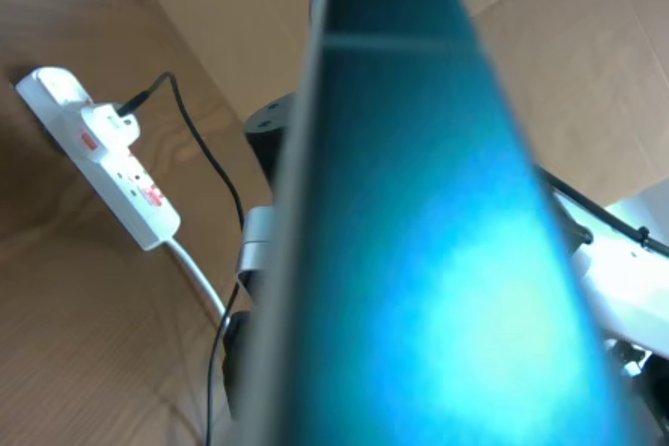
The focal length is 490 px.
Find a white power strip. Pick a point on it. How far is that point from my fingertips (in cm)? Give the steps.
Where the fingertips would meet: pixel (345, 365), depth ~ 9.5 cm
White power strip: pixel (94, 133), depth ~ 46.1 cm
Ahead = object depth - fingertip depth = 46.1 - 9.5 = 36.6 cm
Right of the fingertips ~ -24.2 cm
Down from the fingertips ~ -8.9 cm
Distance = sqrt(ahead**2 + right**2 + down**2) = sqrt(36.6**2 + (-24.2)**2 + (-8.9)**2) = 44.8 cm
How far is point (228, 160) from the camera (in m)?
0.79
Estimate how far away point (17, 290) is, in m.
0.37
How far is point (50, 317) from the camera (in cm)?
38.0
